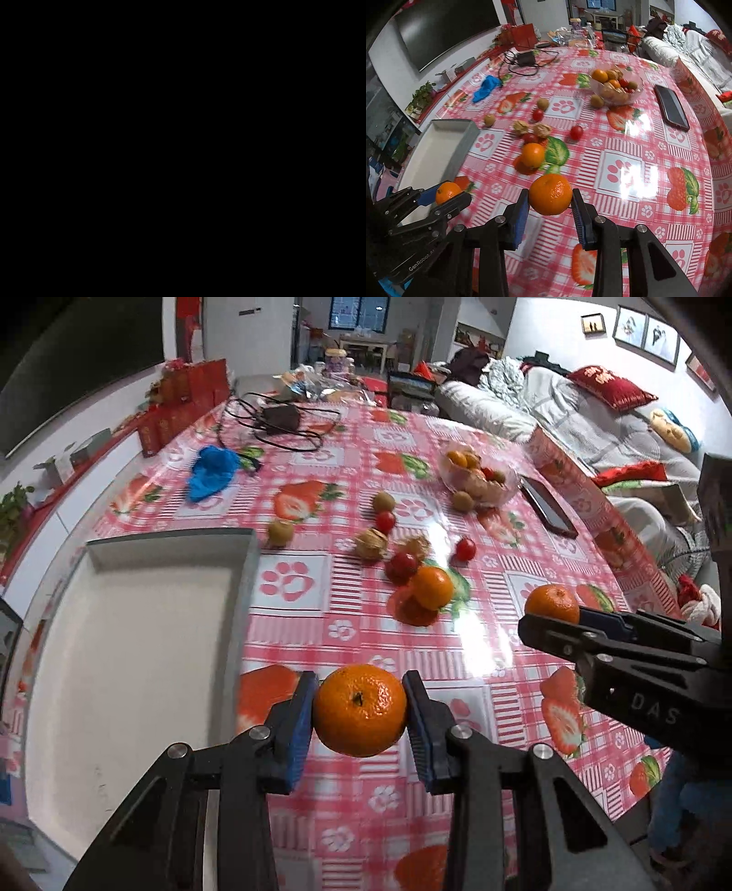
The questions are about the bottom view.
[request] Order the orange mandarin at pixel [359, 715] and the white tray at pixel [136, 640] by distance to the camera: which is closest?
[reply] The orange mandarin
[request] Out of the table among cherry tomatoes at pixel [464, 550] and the blue cloth at pixel [212, 473], which one is the farther away?
[reply] The blue cloth
[request] How wide do my fingers need to spread to hold the orange mandarin at pixel [359, 715]? [inches]
[reply] Approximately 1.4 inches
[request] In three-dimensional space, how far apart are the table among cherry tomatoes at pixel [464, 550] and the white tray at pixel [136, 640]? [inches]
[reply] Approximately 12.4 inches
